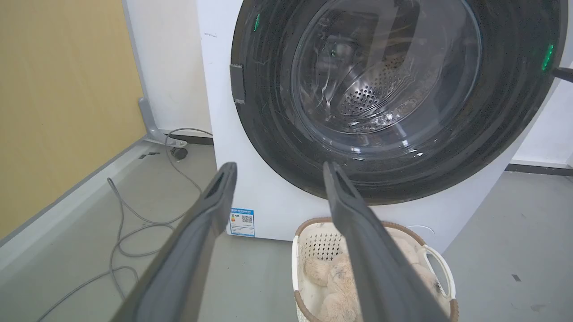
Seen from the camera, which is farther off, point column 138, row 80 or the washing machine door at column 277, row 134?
Point column 138, row 80
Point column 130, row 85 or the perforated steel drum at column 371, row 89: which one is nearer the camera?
The perforated steel drum at column 371, row 89
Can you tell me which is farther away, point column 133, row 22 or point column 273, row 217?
Point column 133, row 22
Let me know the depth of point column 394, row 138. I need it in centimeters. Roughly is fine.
46 cm
